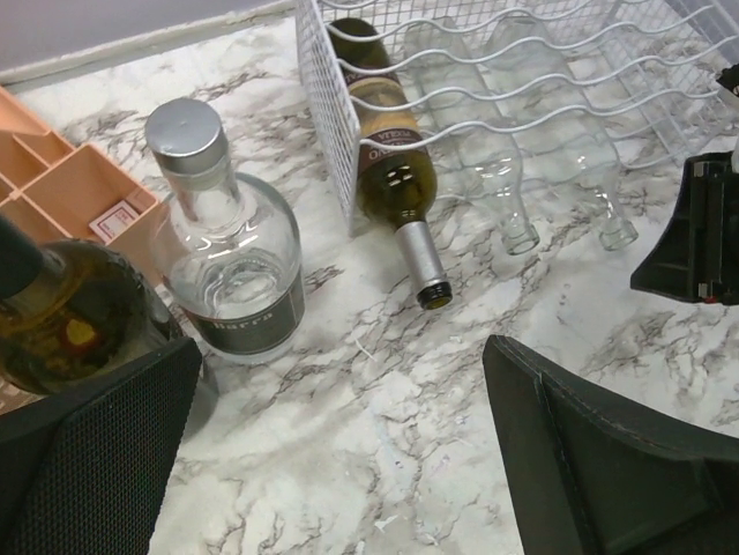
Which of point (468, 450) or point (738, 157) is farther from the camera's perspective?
point (468, 450)

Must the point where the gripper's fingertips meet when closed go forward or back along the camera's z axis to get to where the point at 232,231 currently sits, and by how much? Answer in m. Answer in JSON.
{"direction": "forward", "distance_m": 0.138}

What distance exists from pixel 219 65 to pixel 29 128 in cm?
20.1

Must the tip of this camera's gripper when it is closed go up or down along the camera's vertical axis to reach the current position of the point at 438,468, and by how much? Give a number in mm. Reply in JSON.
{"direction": "down", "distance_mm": 128}

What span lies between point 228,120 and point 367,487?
0.38m

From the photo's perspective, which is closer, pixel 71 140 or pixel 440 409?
pixel 440 409

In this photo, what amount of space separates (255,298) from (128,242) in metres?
0.13

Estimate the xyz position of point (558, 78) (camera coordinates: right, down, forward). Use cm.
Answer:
(21.6, -22.8, 57.4)

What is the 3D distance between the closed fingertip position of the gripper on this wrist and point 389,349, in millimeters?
280

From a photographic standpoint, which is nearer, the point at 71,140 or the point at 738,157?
the point at 738,157

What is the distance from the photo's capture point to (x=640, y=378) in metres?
0.43

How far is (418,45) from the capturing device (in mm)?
583

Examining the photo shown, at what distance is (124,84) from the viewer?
528 mm

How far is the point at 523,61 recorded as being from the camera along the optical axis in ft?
1.92

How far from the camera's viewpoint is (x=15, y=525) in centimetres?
6.9

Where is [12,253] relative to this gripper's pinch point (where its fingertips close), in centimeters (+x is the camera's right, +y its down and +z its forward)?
(-11.4, -2.9, 2.0)

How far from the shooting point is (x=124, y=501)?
3.97 inches

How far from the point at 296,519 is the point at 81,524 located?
0.31 metres

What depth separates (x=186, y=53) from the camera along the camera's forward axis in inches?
21.76

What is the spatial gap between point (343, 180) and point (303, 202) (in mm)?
75

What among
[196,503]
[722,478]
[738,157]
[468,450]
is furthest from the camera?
[468,450]

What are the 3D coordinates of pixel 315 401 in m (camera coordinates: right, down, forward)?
(-0.044, 0.100, 0.401)

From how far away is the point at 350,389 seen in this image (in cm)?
40.8

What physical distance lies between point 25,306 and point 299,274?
0.17 metres

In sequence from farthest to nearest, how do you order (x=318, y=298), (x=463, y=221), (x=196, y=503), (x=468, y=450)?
(x=463, y=221), (x=318, y=298), (x=468, y=450), (x=196, y=503)

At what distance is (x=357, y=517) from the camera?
367 millimetres

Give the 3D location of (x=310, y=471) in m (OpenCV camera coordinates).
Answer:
(-0.046, 0.148, 0.379)
